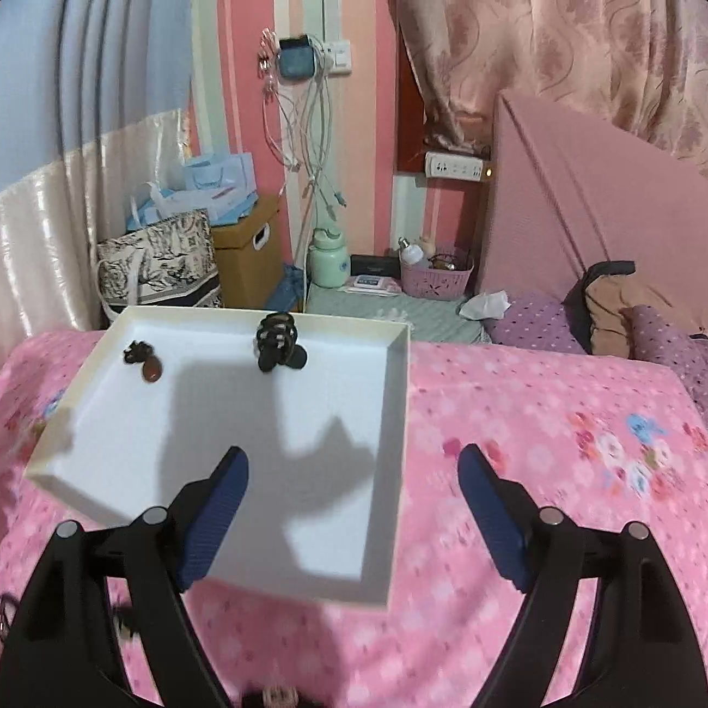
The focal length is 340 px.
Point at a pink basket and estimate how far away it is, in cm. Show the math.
Location: (421, 281)
Edges: (401, 274), (470, 274)
Size in the image = 470 - 401 = 69 px
Real size ≈ 18.2 cm
Distance = focal length · real size / size in the image = 340 · 18.2 / 69 = 89.7 cm
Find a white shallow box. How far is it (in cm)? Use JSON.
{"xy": [321, 431], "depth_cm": 26.9}
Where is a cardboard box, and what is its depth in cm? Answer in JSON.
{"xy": [248, 246], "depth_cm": 72.4}
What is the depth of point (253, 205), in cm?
74.1
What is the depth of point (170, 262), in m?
0.533
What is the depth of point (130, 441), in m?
0.254
